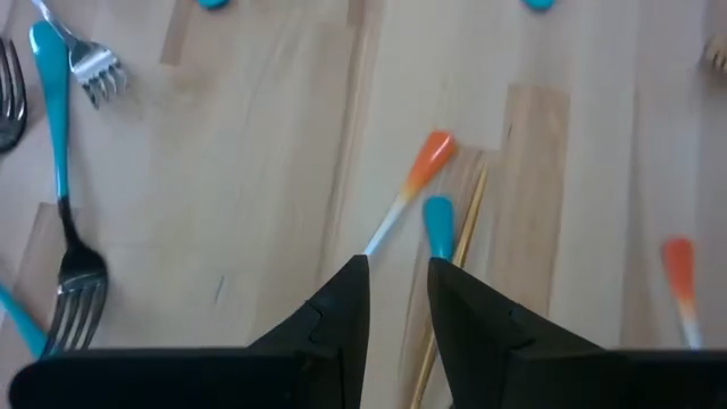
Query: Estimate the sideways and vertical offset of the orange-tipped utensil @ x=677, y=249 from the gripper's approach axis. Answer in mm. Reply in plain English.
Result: Move the gripper 186 mm to the right and 48 mm down.
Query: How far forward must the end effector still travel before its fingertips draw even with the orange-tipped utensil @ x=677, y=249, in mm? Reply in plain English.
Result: Around 112 mm to go.
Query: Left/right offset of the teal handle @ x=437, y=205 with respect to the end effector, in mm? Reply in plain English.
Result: From here, 32 mm to the right.
